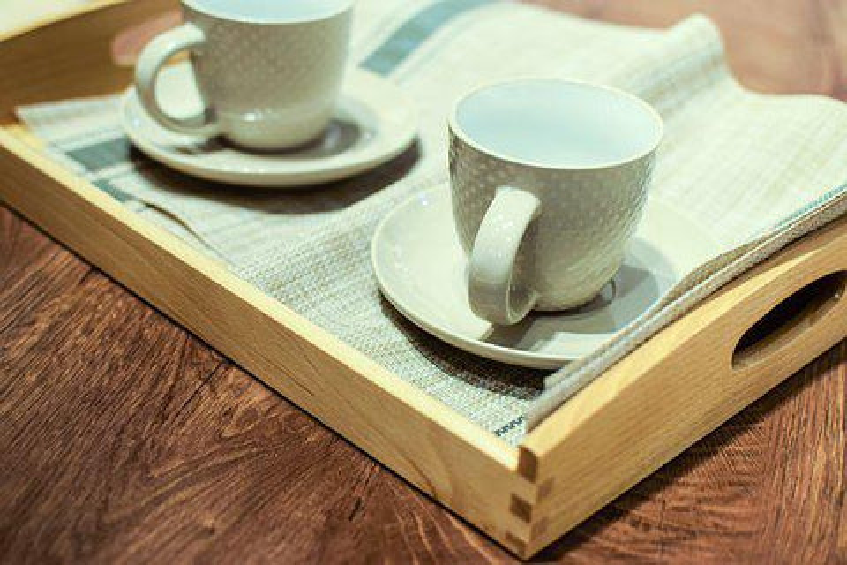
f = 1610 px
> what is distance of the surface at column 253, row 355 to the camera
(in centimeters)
66.8 centimeters
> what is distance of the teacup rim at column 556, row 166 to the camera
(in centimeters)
61.3 centimeters
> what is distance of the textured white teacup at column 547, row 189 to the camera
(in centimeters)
61.8 centimeters
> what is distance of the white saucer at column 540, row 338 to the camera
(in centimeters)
65.8 centimeters
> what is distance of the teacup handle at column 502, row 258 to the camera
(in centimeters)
60.7 centimeters
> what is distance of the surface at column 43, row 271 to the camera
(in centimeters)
74.8 centimeters
